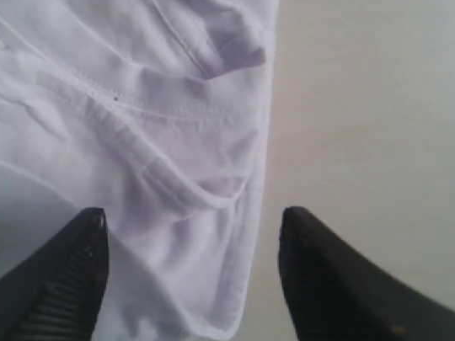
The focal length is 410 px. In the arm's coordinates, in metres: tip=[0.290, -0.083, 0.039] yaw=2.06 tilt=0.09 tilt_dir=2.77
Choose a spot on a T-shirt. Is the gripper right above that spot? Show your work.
T-shirt: at (133, 121)
Where the gripper would land: (186, 174)
Error right in the image ≈ -0.021 m
Error up in the image ≈ 0.019 m
Image right, in the arm's axes = (cos(yaw), sin(yaw)) = (cos(2.06), sin(2.06)) = (-0.470, 0.883)
Image up, in the arm's axes = (-sin(yaw), cos(yaw)) = (-0.883, -0.470)
Move = error right × image right + error up × image up = -0.021 × (-0.470, 0.883) + 0.019 × (-0.883, -0.470) = (-0.007, -0.027) m
New position = tip + move = (0.290, -0.083) + (-0.007, -0.027) = (0.283, -0.110) m
Length of the move = √((-0.007)² + (-0.027)²) = 0.028 m
Lined up (within 0.02 m)? 0.028 ≥ 0.02, so no
